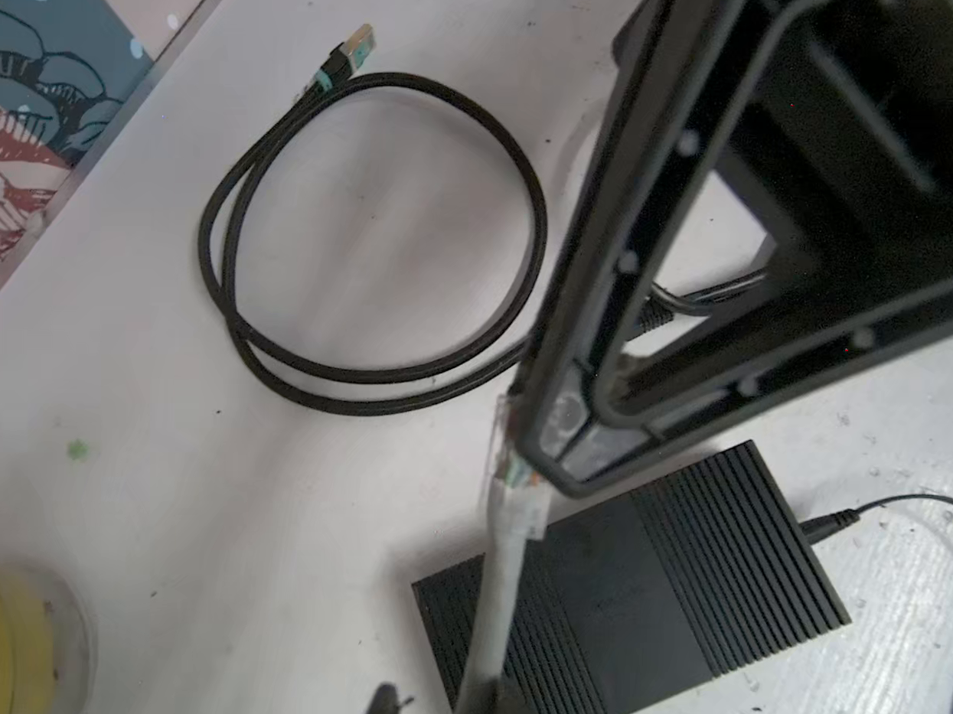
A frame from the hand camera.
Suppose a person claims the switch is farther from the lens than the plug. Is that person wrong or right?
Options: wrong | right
right
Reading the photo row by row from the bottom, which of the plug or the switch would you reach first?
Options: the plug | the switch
the switch
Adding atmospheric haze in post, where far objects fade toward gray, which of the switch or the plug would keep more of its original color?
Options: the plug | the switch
the plug
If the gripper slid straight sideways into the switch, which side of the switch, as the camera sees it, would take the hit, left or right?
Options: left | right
left
